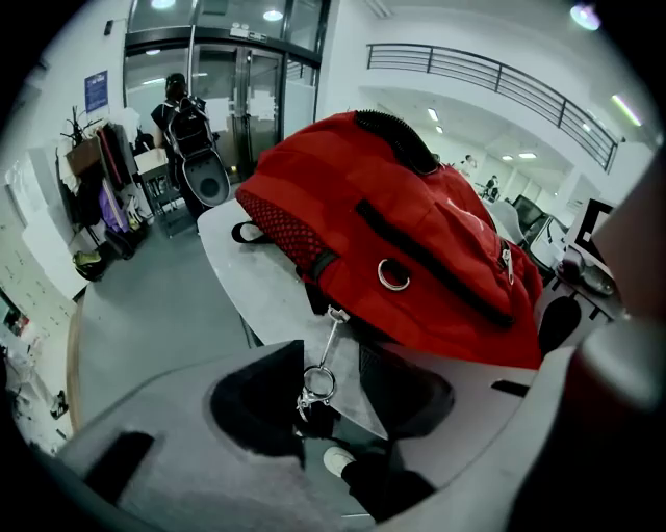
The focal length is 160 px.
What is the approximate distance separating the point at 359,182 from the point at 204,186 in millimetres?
1505

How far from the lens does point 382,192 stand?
11.6cm

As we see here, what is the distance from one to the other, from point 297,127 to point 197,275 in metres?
3.487

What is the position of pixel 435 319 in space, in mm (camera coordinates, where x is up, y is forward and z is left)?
(-45, 117, -86)

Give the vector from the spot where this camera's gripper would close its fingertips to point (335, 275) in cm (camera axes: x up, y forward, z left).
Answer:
(4.6, 1.1, 0.6)

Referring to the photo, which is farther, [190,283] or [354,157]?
[190,283]

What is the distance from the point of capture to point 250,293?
138 mm

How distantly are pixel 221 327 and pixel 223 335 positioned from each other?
0.052 metres

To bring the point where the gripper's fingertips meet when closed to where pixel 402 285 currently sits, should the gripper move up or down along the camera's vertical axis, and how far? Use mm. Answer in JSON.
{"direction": "up", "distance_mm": 37}

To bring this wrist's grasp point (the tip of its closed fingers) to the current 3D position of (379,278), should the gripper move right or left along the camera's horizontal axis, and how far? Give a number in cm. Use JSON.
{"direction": "right", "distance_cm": 3.1}

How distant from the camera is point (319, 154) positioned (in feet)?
0.383

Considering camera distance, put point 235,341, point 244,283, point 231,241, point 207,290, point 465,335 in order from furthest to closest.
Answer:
point 207,290 > point 235,341 > point 231,241 > point 244,283 > point 465,335

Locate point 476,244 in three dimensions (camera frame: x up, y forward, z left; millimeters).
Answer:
(20, 114, -129)

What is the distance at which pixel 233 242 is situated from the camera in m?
0.180

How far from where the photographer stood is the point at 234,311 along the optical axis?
90.0cm

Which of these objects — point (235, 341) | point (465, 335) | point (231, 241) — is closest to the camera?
point (465, 335)

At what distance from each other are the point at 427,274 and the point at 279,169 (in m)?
0.177

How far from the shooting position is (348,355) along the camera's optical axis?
0.120m

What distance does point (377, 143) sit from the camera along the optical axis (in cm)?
10.7

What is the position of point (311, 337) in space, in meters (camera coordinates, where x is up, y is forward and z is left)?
(-0.057, 0.119, 0.017)

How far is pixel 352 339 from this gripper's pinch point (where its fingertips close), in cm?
1.8

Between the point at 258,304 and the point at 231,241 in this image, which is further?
the point at 231,241

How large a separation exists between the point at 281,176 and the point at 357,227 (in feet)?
0.317

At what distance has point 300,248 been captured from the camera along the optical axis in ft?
0.430

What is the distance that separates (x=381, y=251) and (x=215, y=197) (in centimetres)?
150.2

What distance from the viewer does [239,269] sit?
0.506 ft

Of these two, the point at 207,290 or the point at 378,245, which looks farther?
the point at 207,290
